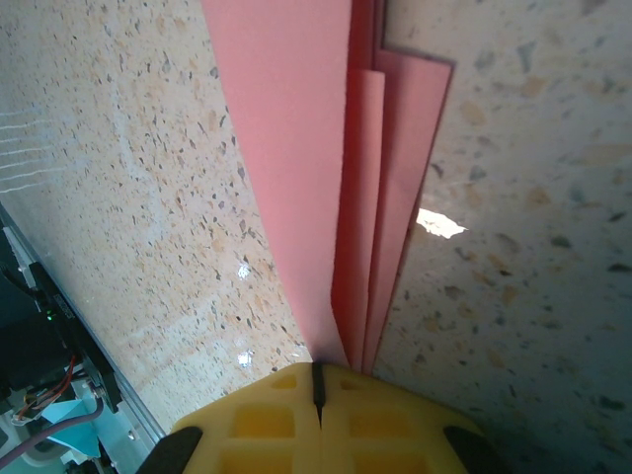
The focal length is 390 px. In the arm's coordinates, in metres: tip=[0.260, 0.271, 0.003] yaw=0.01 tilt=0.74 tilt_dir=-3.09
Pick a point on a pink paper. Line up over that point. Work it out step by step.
Pink paper: pixel (365, 84)
Where the gripper would land: (328, 380)
Error right in the image: about 0.010 m
Error up in the image: about 0.068 m
Image right, in the arm's axes = (cos(yaw), sin(yaw)) = (cos(0.01), sin(0.01)) = (1.000, 0.010)
Image up, in the arm's axes = (-sin(yaw), cos(yaw)) = (-0.010, 1.000)
Move = error right * image right + error up * image up = 0.010 * (1.000, 0.010) + 0.068 * (-0.010, 1.000) = (0.009, 0.068) m
Target = tip + move = (0.260, 0.271) + (0.009, 0.068) = (0.269, 0.339) m
Distance to move = sqrt(0.009^2 + 0.068^2) = 0.069 m
Lined up before moving (within 0.02 m)? 0.069 >= 0.02, so no
